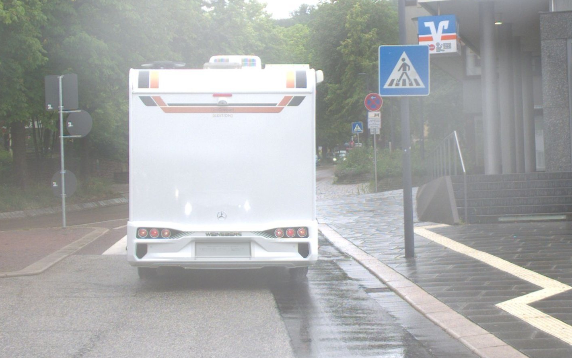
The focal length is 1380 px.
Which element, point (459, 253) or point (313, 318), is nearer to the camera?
point (313, 318)

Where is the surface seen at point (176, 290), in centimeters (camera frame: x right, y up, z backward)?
(-126, -127, -1589)

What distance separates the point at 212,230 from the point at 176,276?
2.21 ft

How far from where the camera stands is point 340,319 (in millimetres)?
15866

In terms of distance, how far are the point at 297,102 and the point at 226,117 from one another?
2.73ft

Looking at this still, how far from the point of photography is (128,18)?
139ft

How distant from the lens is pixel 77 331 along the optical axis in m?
12.6

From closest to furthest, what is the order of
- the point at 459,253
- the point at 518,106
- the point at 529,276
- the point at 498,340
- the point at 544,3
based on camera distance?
the point at 498,340, the point at 529,276, the point at 459,253, the point at 544,3, the point at 518,106

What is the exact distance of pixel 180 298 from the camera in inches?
613

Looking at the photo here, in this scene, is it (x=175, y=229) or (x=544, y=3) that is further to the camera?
(x=544, y=3)

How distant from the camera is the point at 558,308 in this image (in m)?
13.6

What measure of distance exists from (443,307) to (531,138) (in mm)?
33990

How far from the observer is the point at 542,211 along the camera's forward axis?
26.5m

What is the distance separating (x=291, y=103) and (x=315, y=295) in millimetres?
2213

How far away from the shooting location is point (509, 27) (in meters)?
44.1

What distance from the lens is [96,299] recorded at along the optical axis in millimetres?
15431

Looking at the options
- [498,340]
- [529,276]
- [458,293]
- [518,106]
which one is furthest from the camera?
[518,106]

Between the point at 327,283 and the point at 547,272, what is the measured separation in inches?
111

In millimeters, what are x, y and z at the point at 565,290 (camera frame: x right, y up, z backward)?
(3034, -1208, -14954)

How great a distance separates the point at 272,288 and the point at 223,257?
972mm

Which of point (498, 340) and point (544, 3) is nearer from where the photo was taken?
point (498, 340)

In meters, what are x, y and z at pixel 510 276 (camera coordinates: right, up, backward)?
(2.72, -1.17, -16.69)

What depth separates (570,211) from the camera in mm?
26375
